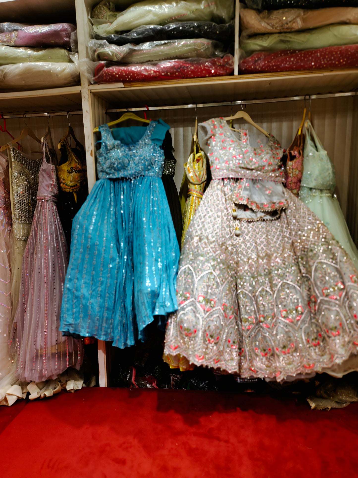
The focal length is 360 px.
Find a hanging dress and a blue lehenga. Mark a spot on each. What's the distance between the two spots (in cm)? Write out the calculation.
Hanging dress: at (44, 291), depth ~ 229.2 cm
Blue lehenga: at (123, 242), depth ~ 219.7 cm
Difference in the image plane ~ 61.0 cm
Depth difference = 229.2 - 219.7 = 9.5 cm
Straight-line distance = sqrt(difference in the image plane**2 + depth difference**2) = sqrt(61.0**2 + 9.5**2) = 61.7 cm
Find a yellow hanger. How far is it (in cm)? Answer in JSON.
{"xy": [123, 119], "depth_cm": 231.5}
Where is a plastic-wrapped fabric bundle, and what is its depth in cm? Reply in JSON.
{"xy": [165, 70], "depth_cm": 212.4}
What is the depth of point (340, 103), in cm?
244.7
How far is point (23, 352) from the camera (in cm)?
229.7
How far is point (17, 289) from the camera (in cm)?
248.0
